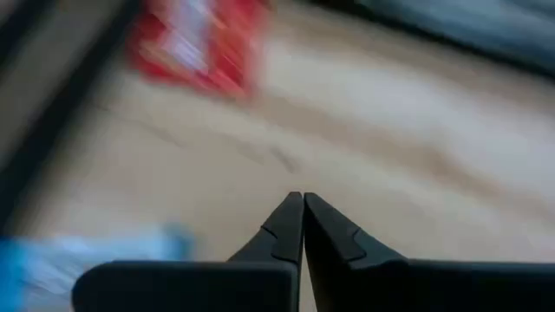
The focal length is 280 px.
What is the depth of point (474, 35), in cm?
19.0
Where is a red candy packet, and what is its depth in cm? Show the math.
Position in the image: (195, 40)
Endpoints: (136, 27), (259, 51)
Size in the image = √((259 - 136)² + (51 - 27)²) = 125 px
Real size ≈ 8.0 cm
Distance from the camera = focal length · real size / size in the image = 280 · 8.0 / 125 = 17.9 cm
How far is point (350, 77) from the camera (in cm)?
18.4
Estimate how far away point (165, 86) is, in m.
0.173
